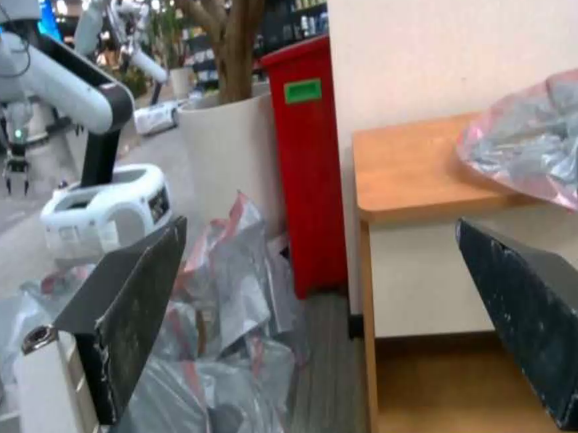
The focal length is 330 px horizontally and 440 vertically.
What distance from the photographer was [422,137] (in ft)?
1.955

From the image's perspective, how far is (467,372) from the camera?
2.200ft

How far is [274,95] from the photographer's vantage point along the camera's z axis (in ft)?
2.880

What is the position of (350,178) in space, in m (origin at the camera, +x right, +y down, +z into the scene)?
(0.143, -0.067, 0.768)

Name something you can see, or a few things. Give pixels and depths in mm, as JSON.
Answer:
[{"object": "red bin", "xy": [310, 160], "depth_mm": 931}]

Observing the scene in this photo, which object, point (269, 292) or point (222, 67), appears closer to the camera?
point (269, 292)

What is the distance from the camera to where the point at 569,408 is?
77 mm

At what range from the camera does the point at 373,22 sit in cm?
65.4

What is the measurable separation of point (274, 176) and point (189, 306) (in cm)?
41.7

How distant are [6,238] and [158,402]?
2342 millimetres

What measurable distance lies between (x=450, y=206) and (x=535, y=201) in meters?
0.093

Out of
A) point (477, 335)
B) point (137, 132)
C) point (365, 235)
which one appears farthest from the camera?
point (137, 132)

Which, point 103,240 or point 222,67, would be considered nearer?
point 222,67

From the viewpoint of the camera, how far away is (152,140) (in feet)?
13.323

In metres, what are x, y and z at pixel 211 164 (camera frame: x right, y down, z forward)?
(-0.247, -0.123, 1.038)

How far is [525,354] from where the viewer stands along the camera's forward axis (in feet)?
0.298

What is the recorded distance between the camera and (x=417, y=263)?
1.447ft

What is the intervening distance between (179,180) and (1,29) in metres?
1.297
